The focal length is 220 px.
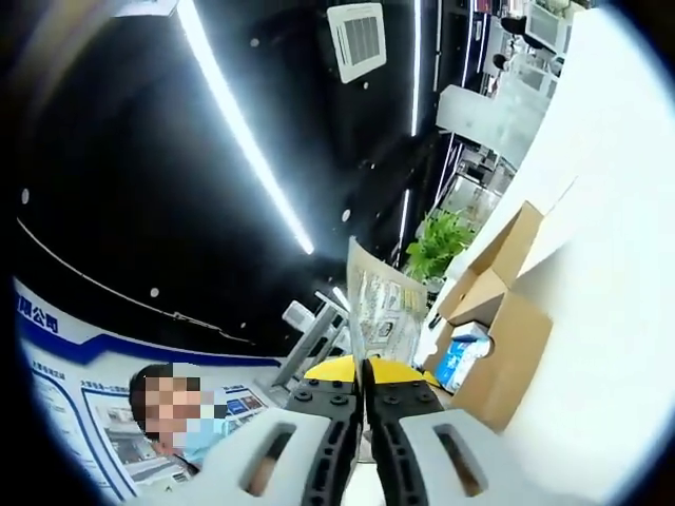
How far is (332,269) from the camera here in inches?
164.41

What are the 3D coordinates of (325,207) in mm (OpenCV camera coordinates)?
(-432, -722, 3087)

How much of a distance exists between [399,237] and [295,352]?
13.827 feet

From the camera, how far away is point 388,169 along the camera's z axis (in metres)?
3.867

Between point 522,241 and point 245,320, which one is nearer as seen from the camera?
point 522,241

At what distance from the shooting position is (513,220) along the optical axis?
0.328 m

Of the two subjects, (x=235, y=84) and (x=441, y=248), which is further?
(x=235, y=84)

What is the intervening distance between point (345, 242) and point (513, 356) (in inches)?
154.48

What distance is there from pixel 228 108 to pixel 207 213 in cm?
96.6

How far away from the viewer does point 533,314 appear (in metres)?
0.204

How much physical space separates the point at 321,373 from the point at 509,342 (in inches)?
8.95

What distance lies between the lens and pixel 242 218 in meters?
2.063

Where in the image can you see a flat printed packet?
(384, 308)

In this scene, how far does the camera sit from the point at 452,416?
0.054 m

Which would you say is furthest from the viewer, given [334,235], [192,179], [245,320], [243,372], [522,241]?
[334,235]

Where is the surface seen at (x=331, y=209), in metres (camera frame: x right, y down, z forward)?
(-0.356, -0.721, 3.227)

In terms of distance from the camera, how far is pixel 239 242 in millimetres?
2201

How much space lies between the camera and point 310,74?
5.242 feet
